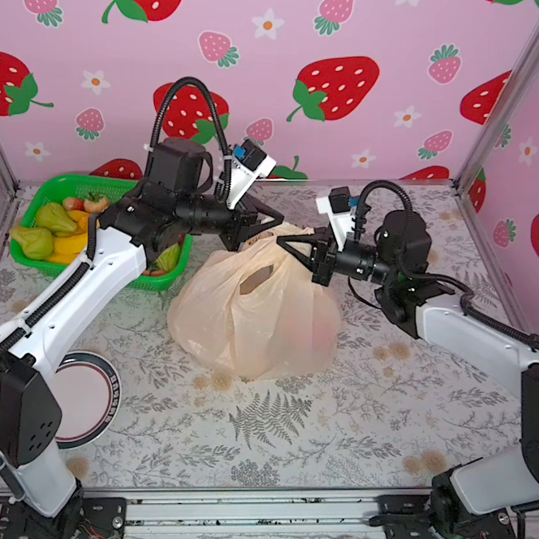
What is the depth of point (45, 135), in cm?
115.6
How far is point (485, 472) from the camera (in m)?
0.593
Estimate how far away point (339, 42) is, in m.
0.987
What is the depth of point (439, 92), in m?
1.077
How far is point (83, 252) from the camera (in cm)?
53.8
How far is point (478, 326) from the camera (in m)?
0.561
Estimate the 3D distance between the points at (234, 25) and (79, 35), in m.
0.321
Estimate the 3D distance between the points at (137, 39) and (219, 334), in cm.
61.0
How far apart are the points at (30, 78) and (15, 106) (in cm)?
9.1
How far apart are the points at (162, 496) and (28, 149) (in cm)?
84.8
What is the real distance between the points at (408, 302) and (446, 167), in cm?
74.0
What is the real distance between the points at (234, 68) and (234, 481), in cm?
80.3
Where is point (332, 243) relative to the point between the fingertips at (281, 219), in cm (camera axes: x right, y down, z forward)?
7.9, 3.7, -0.2
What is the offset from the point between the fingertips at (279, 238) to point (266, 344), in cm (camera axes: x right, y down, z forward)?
-1.8, 18.3, 2.1
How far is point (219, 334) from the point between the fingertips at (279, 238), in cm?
19.5
